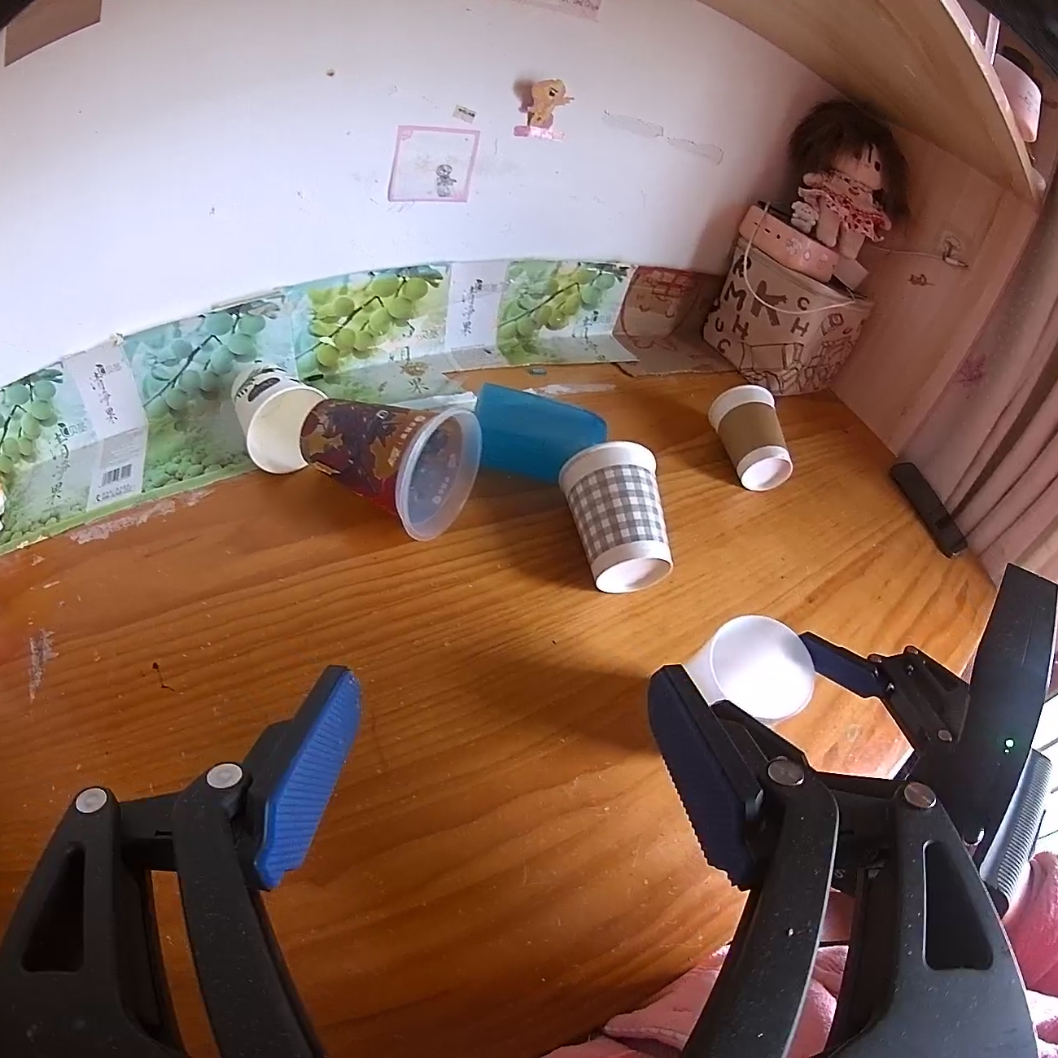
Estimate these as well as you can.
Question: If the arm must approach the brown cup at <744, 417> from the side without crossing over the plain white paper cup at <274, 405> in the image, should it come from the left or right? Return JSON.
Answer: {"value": "right"}

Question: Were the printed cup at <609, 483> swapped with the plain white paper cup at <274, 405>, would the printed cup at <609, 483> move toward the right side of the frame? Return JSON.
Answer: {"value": "no"}

